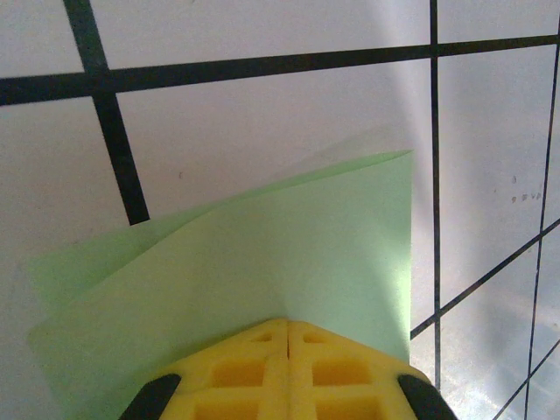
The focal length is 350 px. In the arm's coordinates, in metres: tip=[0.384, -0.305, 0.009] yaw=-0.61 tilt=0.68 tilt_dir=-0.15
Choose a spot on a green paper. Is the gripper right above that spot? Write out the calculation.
Green paper: pixel (311, 248)
Going straight down, the gripper lands at: (281, 336)
Offset right in the image ≈ 0.011 m
Offset up in the image ≈ 0.023 m
Image right, in the arm's axes = (cos(yaw), sin(yaw)) = (cos(-0.61), sin(-0.61)) = (0.820, -0.573)
Image up, in the arm's axes = (-sin(yaw), cos(yaw)) = (0.573, 0.820)
Move = offset right × image right + offset up × image up = 0.011 × (0.820, -0.573) + 0.023 × (0.573, 0.820) = (0.022, 0.013) m
New position = tip + move = (0.384, -0.305) + (0.022, 0.013) = (0.406, -0.292) m
Distance to move = √(0.022² + 0.013²) = 0.026 m
Lined up (within 0.02 m)? 0.026 ≥ 0.02, so no
